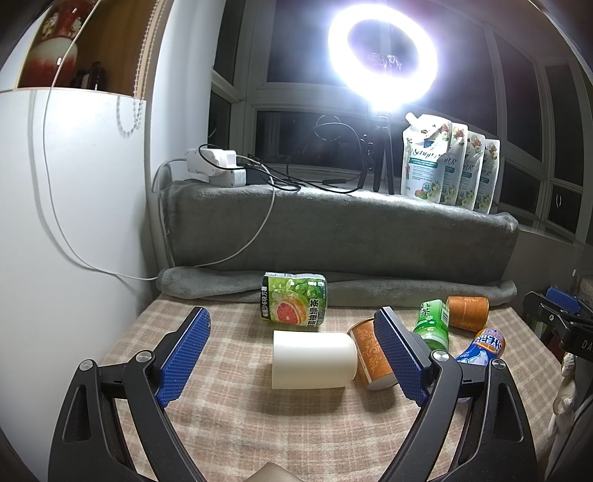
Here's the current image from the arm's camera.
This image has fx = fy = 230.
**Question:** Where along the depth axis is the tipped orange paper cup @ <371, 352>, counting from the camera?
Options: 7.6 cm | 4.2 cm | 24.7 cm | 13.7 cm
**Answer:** 24.7 cm

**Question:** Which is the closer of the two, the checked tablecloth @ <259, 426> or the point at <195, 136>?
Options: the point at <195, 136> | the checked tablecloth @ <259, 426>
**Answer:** the checked tablecloth @ <259, 426>

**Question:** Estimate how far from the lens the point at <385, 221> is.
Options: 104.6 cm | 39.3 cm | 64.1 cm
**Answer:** 39.3 cm

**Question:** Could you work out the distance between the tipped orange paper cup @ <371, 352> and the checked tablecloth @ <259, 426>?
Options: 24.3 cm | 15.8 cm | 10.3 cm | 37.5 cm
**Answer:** 15.8 cm

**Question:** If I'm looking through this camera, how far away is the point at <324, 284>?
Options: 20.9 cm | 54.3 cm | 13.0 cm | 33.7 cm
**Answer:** 33.7 cm

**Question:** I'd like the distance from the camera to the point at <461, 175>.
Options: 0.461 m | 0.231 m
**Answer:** 0.461 m

